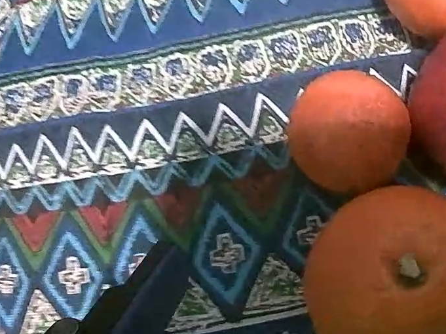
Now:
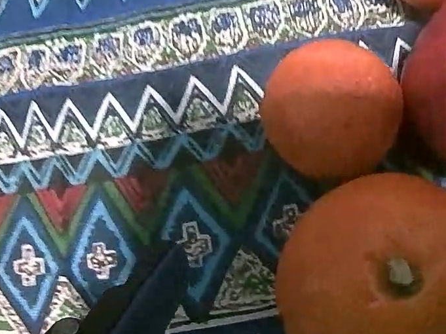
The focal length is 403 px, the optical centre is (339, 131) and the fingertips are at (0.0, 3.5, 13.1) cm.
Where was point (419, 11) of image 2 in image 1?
[424, 40]
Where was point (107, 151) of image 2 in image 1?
[146, 171]
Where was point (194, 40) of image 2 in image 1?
[221, 70]
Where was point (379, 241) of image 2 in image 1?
[390, 245]
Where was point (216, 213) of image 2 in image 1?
[247, 225]
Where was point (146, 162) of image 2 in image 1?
[182, 181]
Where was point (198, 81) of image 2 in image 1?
[227, 107]
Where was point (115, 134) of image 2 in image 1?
[152, 156]
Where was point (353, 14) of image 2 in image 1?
[364, 43]
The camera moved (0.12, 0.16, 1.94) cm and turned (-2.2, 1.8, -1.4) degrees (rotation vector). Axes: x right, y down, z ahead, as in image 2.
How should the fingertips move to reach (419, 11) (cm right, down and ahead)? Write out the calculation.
In image 1: (424, 40)
Lens distortion: too large to triangulate
Depth by eye ≈ 17.5 cm
Right of the camera ≈ 3.6 cm
Down from the camera ≈ -5.4 cm
Offset = (right, down, depth) − fingertips = (3.6, -5.4, 17.5) − (0.0, 3.5, 13.1) = (3.6, -8.9, 4.4) cm
Between the fingers? no
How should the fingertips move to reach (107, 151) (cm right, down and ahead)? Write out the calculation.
In image 1: (146, 171)
Lens distortion: too large to triangulate
Depth by eye ≈ 13.7 cm
Right of the camera ≈ -9.0 cm
Down from the camera ≈ 0.8 cm
Offset = (right, down, depth) − fingertips = (-9.0, 0.8, 13.7) − (0.0, 3.5, 13.1) = (-9.0, -2.7, 0.6) cm
Between the fingers? no
